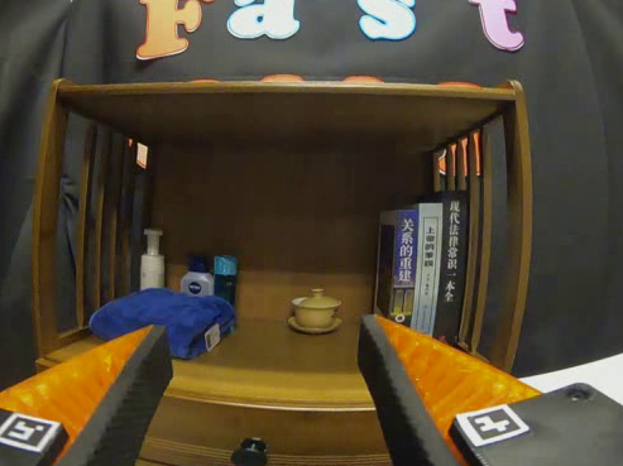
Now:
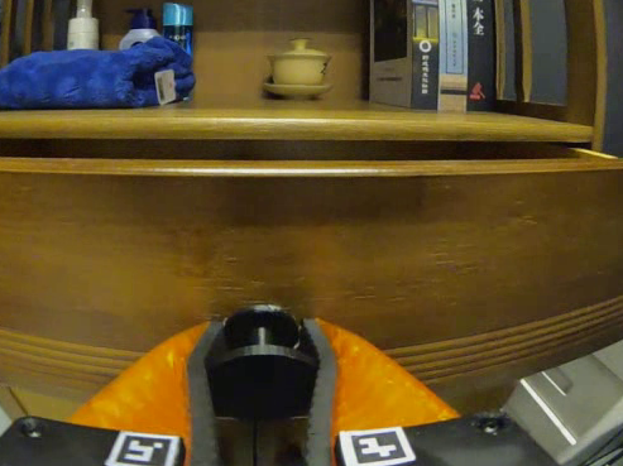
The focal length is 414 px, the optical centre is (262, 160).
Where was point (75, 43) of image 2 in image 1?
[147, 277]
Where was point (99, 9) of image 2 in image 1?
[164, 247]
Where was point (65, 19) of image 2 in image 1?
[138, 252]
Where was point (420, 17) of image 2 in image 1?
[398, 297]
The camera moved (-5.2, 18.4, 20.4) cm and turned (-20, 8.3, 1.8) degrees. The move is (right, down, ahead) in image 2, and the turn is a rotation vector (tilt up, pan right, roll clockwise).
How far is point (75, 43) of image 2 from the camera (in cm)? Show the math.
Same point in image 1: (147, 277)
Lens distortion: too large to triangulate
Estimated depth ≈ 52.0 cm
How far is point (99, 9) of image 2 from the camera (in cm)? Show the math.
Same point in image 1: (164, 247)
Lens distortion: too large to triangulate
Estimated depth ≈ 57.1 cm
